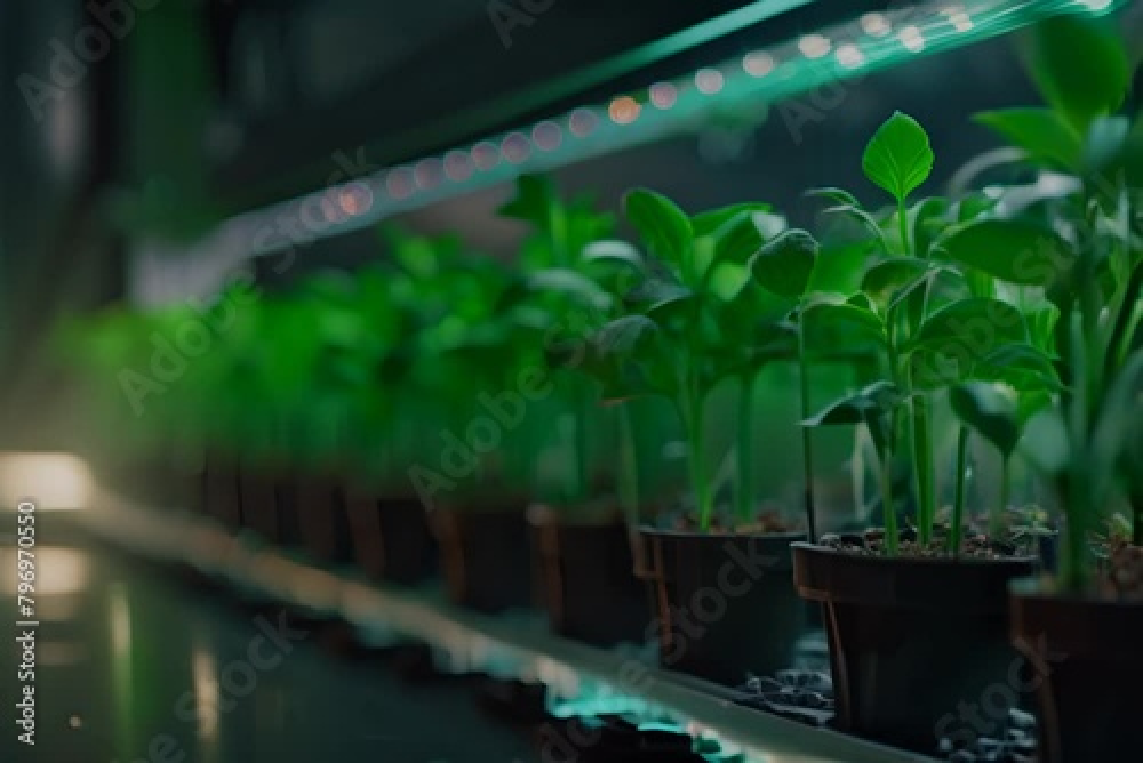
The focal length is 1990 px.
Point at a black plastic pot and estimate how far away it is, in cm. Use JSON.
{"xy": [913, 640], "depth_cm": 69.5}
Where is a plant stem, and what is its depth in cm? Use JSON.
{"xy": [808, 439], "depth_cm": 79.7}
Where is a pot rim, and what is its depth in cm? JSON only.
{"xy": [913, 560], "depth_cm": 68.2}
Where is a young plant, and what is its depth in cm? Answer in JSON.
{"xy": [917, 327], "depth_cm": 72.0}
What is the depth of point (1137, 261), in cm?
64.5
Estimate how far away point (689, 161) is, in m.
1.12
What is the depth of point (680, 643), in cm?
84.4
